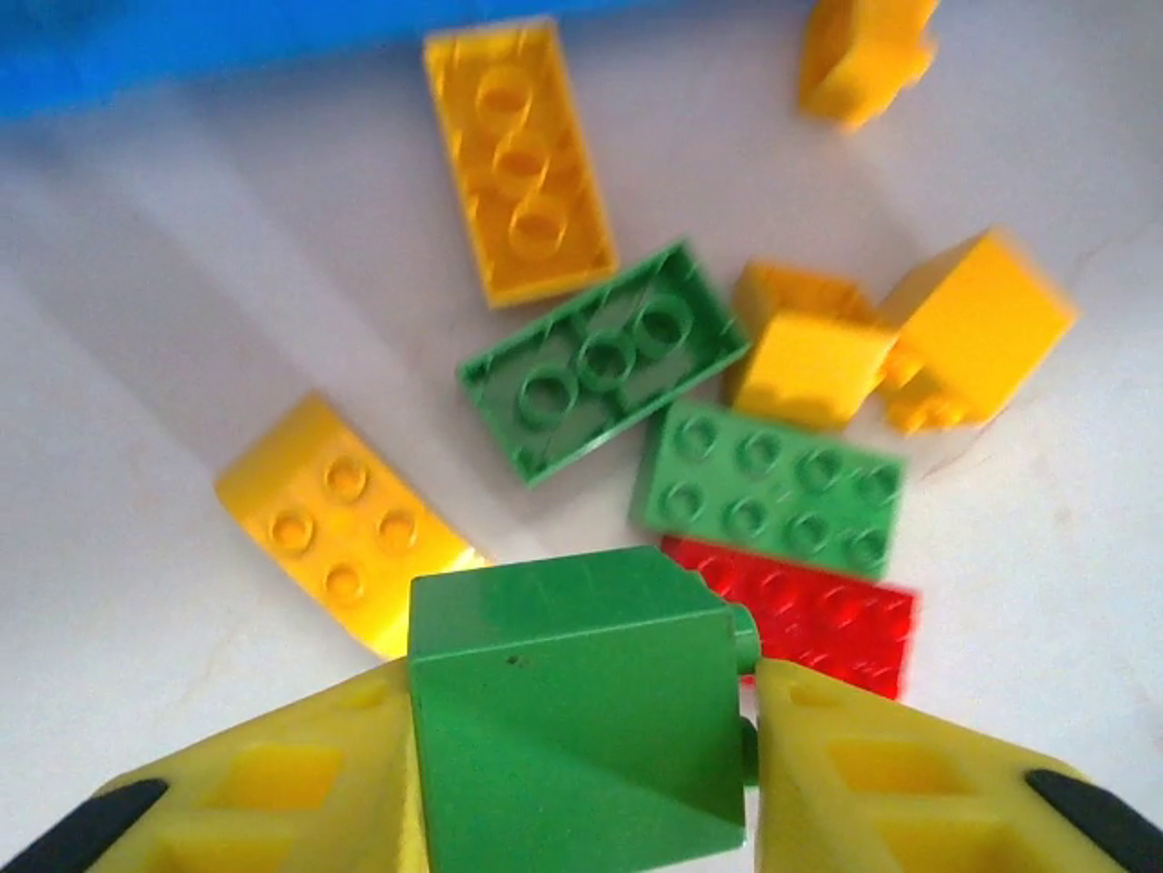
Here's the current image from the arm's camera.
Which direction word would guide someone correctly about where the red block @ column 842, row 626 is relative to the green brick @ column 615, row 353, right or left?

right

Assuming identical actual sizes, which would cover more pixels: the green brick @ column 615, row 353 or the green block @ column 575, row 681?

the green block

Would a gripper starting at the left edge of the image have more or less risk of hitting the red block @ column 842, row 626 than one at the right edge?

less

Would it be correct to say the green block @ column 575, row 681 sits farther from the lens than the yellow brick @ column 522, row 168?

no

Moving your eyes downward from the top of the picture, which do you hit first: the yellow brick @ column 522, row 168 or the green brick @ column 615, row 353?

the yellow brick

